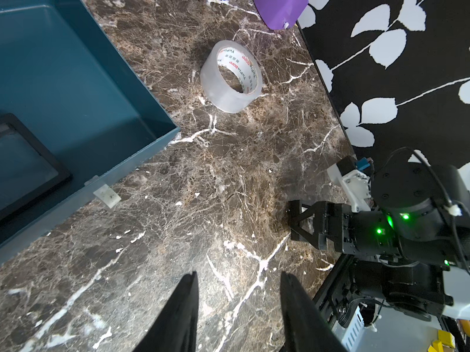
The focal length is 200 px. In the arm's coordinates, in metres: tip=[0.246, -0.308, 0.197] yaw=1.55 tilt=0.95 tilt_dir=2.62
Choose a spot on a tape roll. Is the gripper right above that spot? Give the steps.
Tape roll: at (232, 56)
Spot straight below the gripper: (158, 258)
Gap right in the image ≈ 0.074 m
Gap up in the image ≈ 0.304 m
Image right, in the arm's axes = (cos(yaw), sin(yaw)) = (cos(1.55), sin(1.55)) = (0.021, 1.000)
Image up, in the arm's axes = (-sin(yaw), cos(yaw)) = (-1.000, 0.021)
Move = gap right × image right + gap up × image up = 0.074 × (0.021, 1.000) + 0.304 × (-1.000, 0.021) = (-0.302, 0.080) m
New position = tip + move = (0.246, -0.308) + (-0.302, 0.080) = (-0.056, -0.228) m
Length of the move = √((-0.302)² + 0.080²) = 0.312 m
Lined up (within 0.02 m)? 0.312 ≥ 0.02, so no
